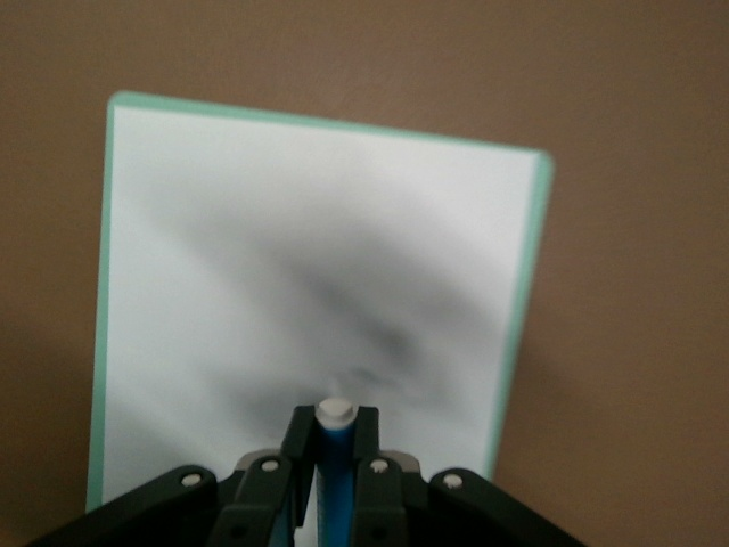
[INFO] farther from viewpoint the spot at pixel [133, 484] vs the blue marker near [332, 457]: spot at pixel [133, 484]
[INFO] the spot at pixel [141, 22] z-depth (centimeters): 21
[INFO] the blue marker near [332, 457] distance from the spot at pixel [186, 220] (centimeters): 14
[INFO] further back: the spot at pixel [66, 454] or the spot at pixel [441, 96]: spot at pixel [66, 454]
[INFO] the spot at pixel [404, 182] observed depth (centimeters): 22
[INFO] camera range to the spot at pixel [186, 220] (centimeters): 22
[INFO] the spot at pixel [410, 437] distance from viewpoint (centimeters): 23
